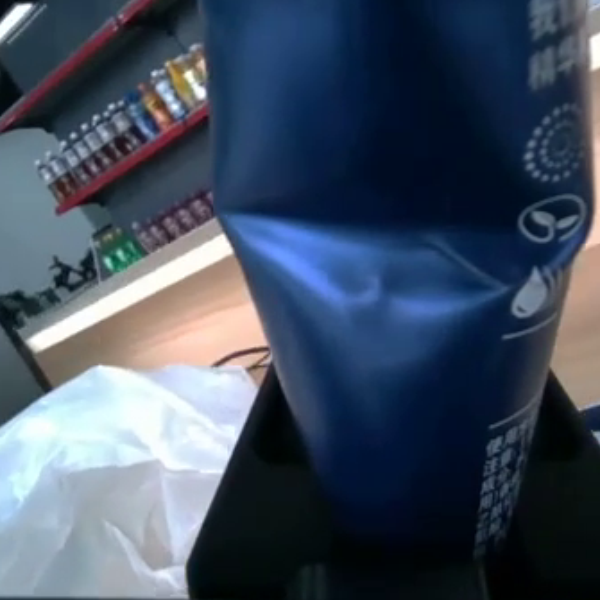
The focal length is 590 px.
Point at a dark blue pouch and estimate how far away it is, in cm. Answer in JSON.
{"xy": [398, 92], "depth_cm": 4.4}
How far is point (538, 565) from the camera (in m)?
0.065
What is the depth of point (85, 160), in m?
2.022
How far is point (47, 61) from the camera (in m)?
2.022
